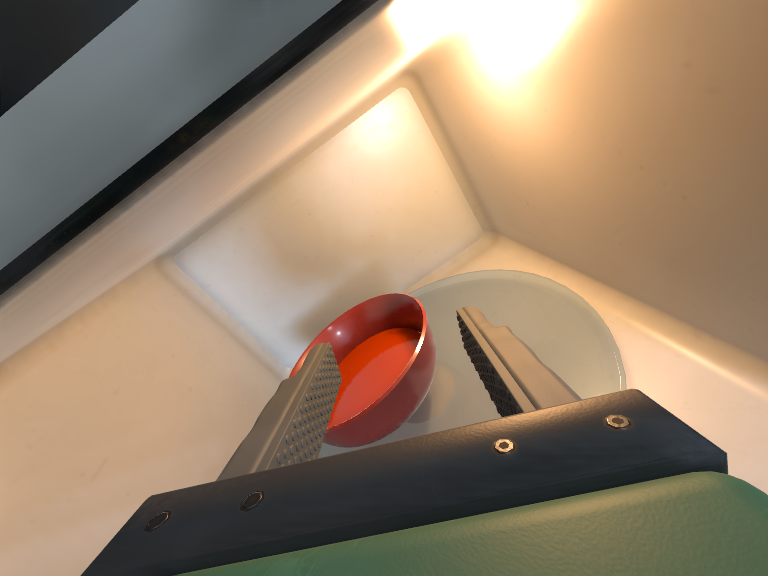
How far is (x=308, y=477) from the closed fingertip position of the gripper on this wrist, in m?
0.118

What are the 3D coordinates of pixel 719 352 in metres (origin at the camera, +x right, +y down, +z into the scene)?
(0.187, 0.036, 0.184)

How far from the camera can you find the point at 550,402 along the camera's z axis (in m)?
0.085

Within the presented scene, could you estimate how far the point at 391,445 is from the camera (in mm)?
70

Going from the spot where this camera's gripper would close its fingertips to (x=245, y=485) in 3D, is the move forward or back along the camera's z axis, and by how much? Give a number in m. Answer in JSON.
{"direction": "back", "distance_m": 0.112}

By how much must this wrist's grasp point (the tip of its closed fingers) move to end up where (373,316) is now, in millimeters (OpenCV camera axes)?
(-18, -3, 150)

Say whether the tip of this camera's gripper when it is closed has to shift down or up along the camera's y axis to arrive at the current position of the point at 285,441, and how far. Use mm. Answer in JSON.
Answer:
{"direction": "down", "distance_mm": 18}

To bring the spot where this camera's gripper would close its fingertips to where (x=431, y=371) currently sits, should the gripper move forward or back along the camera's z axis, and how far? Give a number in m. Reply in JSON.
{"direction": "forward", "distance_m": 0.062}

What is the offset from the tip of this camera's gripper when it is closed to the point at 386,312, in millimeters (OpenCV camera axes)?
(-5, -8, 142)

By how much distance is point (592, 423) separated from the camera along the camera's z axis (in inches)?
2.40

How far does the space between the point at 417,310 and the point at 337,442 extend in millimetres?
118

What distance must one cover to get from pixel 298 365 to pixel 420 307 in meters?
0.133

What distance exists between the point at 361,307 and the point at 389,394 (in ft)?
0.436

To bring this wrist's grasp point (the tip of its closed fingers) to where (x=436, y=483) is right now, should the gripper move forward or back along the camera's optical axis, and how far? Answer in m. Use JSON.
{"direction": "back", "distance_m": 0.125}

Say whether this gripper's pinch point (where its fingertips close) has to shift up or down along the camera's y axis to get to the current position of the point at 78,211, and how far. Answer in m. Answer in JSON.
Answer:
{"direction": "up", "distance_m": 0.044}

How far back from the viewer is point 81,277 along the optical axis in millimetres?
90

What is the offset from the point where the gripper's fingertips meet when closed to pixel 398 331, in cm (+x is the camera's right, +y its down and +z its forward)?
(0.7, 1.0, 13.4)

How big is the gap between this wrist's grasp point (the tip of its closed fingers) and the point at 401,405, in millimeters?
63

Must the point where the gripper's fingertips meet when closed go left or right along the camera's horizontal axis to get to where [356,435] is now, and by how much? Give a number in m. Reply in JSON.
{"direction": "left", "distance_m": 0.026}

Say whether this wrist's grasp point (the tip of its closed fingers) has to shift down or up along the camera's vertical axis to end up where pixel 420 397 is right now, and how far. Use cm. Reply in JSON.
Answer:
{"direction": "down", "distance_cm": 4.7}
